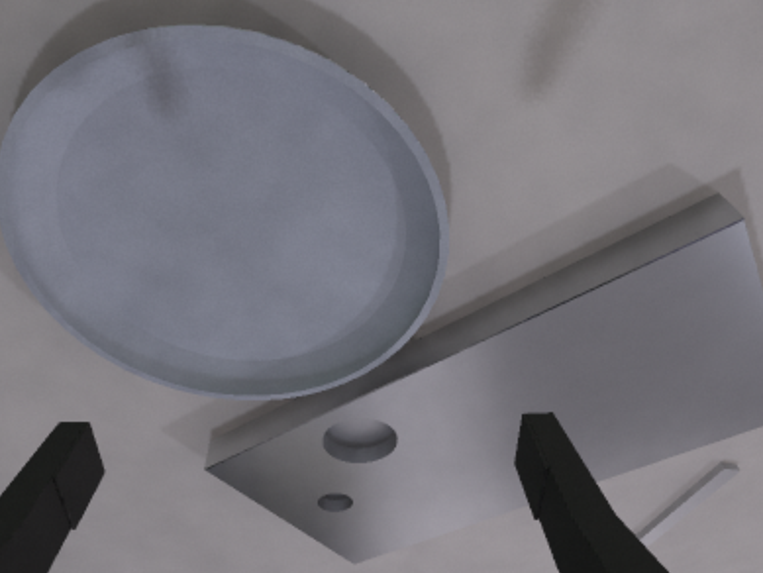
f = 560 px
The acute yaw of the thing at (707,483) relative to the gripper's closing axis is 75°.
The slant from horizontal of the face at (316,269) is 0°.
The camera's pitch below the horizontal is 51°.
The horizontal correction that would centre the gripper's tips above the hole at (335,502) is 13.8 cm.
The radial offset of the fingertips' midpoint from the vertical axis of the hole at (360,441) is 9.2 cm.
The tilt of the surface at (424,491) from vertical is 90°.
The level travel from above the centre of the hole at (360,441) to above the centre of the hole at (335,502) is 4.8 cm.
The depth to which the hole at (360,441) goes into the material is 0.8 cm.
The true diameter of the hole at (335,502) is 1.6 cm.
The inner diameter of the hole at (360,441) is 3.1 cm.
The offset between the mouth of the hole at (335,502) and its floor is 0.6 cm.
